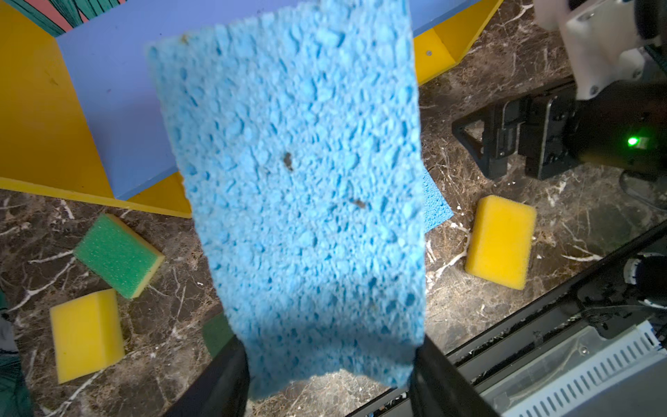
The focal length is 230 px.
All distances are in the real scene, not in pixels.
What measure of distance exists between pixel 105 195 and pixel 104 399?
1.045 ft

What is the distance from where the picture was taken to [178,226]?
37.8cm

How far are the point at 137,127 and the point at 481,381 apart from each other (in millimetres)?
528

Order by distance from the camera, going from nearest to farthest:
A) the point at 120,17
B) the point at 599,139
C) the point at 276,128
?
the point at 276,128, the point at 599,139, the point at 120,17

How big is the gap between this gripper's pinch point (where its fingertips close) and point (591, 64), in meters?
0.253

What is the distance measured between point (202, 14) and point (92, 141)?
0.175 metres

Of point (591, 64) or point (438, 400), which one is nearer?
point (438, 400)

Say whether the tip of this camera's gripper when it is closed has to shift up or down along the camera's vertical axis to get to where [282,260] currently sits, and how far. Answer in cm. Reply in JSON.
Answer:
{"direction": "up", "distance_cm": 3.4}

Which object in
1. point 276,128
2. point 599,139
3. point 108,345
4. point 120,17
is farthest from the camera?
point 108,345

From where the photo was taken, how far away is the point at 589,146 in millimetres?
178

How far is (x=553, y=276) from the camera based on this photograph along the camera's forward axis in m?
0.345

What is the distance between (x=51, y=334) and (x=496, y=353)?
0.666m

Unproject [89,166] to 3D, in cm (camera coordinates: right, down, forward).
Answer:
(-23.1, -3.2, 22.7)

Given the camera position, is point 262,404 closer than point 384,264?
No

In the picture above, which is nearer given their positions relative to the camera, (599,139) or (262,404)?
(599,139)

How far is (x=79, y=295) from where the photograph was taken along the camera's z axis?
0.367 meters

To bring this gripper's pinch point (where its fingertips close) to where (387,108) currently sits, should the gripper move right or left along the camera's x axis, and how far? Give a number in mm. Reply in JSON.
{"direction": "right", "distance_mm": 17}

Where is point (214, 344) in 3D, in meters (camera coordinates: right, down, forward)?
(-0.157, 0.187, 0.327)

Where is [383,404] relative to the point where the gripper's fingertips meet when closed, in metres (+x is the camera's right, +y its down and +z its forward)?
(0.081, 0.215, 0.234)

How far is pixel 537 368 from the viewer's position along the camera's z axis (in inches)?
12.87

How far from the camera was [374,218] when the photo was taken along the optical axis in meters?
0.068

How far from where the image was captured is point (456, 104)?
0.392 meters

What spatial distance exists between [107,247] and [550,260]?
66.8 centimetres

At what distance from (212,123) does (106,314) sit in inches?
17.30

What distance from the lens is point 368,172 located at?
0.213 ft

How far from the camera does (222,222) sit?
7.0 centimetres

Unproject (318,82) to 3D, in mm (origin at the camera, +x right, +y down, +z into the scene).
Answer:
(-2, -29, 61)
